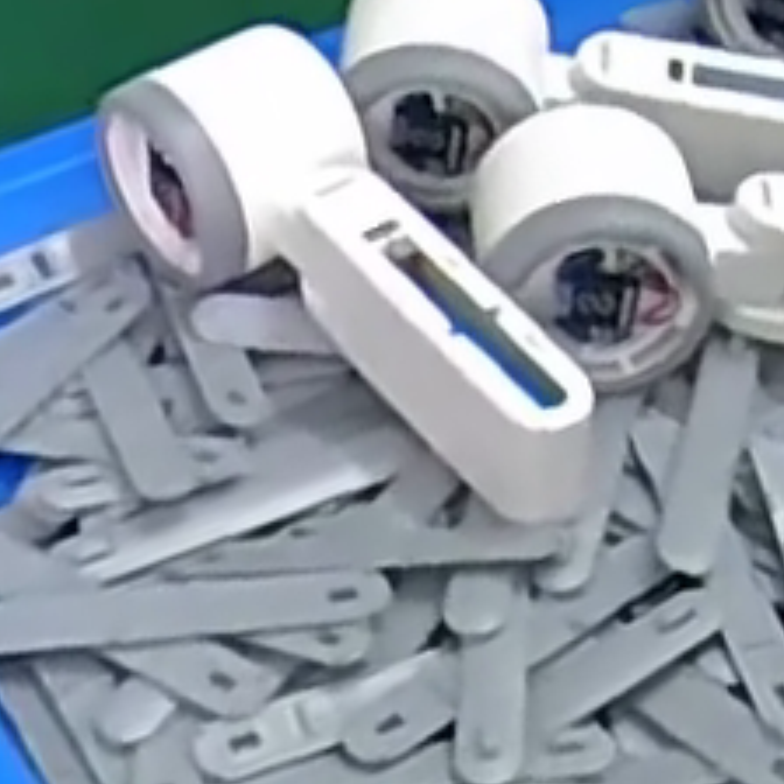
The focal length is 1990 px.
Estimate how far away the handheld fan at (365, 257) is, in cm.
49.8
